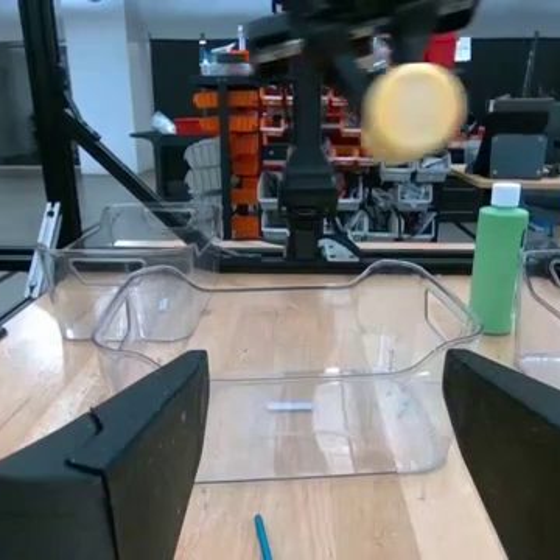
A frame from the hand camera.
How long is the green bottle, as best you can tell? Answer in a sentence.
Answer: The longest side of the green bottle is approximately 16.4 centimetres.
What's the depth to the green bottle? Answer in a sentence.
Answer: The distance from the camera to the green bottle is 53.3 centimetres.
